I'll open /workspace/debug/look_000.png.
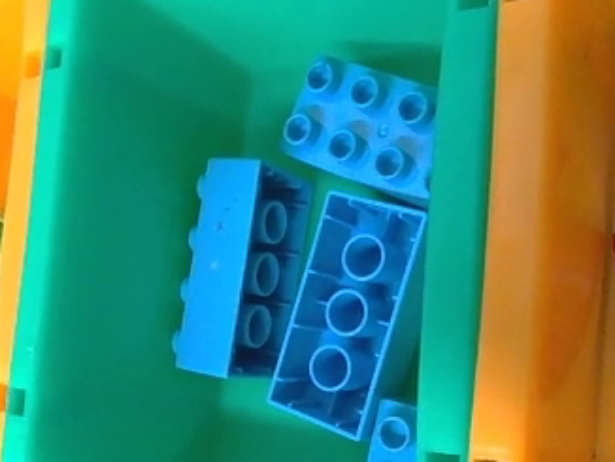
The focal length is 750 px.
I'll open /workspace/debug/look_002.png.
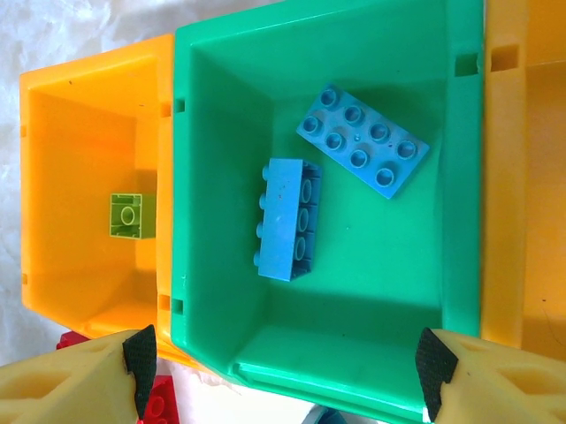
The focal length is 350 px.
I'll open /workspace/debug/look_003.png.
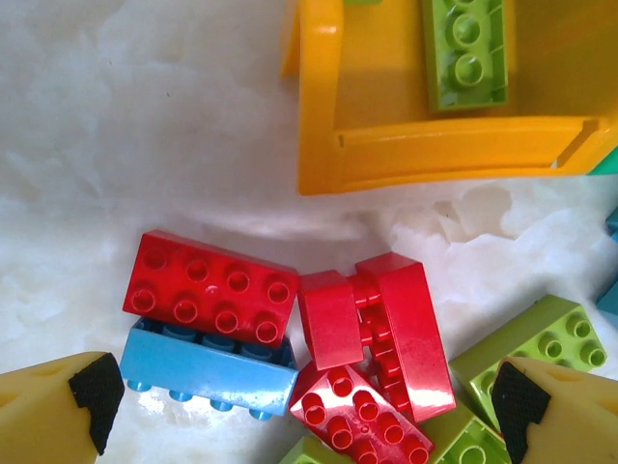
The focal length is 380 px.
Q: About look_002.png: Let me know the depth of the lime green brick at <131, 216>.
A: around 24.6 centimeters
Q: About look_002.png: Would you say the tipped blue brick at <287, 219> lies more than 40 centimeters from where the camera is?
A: no
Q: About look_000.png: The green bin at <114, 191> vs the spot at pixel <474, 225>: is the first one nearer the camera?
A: no
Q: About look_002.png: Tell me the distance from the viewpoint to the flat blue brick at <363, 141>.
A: around 17.5 centimeters
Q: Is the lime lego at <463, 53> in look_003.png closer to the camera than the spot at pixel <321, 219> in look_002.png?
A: yes
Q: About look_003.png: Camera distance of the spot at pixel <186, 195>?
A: around 16.3 centimeters
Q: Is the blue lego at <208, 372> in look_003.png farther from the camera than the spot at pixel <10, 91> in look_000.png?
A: no
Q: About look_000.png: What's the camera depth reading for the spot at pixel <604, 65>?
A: around 17.6 centimeters
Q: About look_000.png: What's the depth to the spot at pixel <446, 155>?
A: around 14.0 centimeters
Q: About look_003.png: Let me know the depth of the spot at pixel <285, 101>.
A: around 16.5 centimeters
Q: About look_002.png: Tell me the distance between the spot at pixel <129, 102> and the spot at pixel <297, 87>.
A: around 11.1 centimeters
